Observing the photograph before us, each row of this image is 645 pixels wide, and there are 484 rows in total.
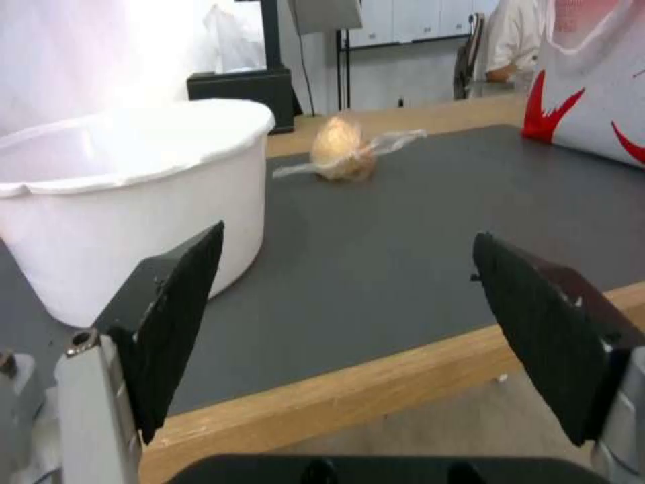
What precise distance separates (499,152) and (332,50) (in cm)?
273.0

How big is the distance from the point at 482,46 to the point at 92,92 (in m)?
2.205

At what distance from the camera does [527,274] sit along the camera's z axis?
9.5 centimetres

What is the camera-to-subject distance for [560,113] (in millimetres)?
470

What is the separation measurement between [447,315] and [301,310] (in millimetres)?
105

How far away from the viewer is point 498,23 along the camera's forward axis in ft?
6.341

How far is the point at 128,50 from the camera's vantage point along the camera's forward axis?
2.199 ft

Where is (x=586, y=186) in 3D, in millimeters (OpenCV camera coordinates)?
(318, -53, 387)

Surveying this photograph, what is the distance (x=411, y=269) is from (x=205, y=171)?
0.566ft

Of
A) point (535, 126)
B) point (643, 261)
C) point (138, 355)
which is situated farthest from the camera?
point (535, 126)

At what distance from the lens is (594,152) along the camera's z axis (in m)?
0.446

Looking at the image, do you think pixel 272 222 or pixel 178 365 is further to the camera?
pixel 272 222

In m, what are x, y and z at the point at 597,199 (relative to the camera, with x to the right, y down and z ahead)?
(0.308, -0.039, 0.361)

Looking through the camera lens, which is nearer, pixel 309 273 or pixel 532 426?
pixel 309 273

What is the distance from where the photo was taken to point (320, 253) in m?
0.305

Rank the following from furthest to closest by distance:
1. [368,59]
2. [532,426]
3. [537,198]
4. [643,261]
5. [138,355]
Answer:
[368,59], [532,426], [537,198], [643,261], [138,355]

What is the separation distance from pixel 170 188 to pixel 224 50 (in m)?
0.534

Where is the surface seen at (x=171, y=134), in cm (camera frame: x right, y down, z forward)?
(-17.2, -9.6, 37.3)

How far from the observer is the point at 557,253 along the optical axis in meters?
0.283

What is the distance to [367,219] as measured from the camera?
351mm

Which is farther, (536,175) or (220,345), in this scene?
(536,175)

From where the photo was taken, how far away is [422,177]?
0.436 metres

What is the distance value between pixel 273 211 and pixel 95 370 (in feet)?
1.026
